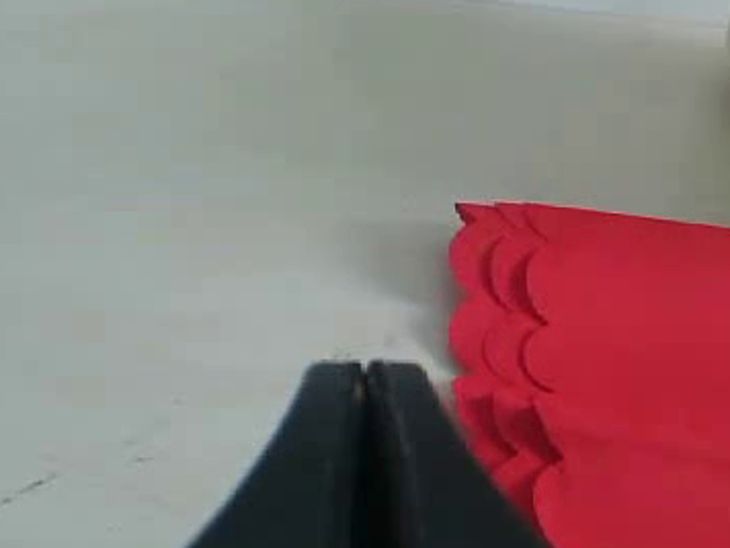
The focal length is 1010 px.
The surface at (589,72) sits 0.61m from the camera.
From the camera's viewpoint, the closer of the surface at (487,374) and the surface at (394,226) is the surface at (487,374).
Of the surface at (80,280) and the surface at (441,191), the one nearer the lens is the surface at (80,280).
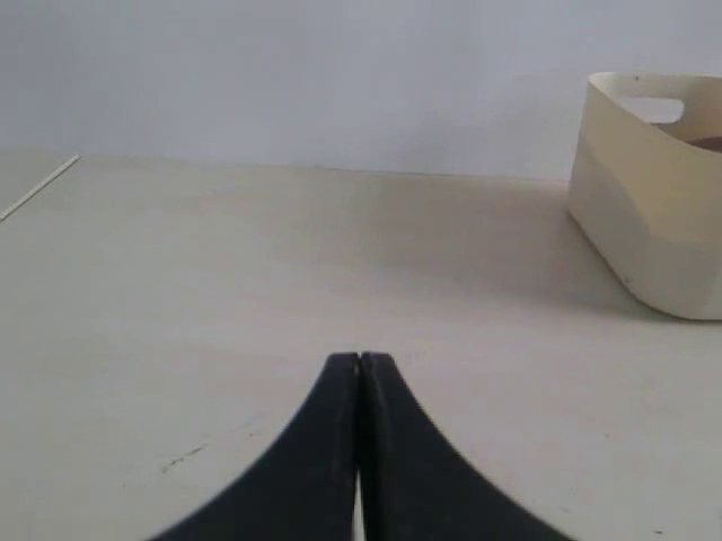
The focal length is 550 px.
The surface at (108,410) sits 0.35m from the camera.
From the camera's viewpoint, the closer of the cream bin at (650,192) and the surface at (147,197) is the cream bin at (650,192).
Of the surface at (384,193) and the surface at (549,496), the one nearer the lens is the surface at (549,496).
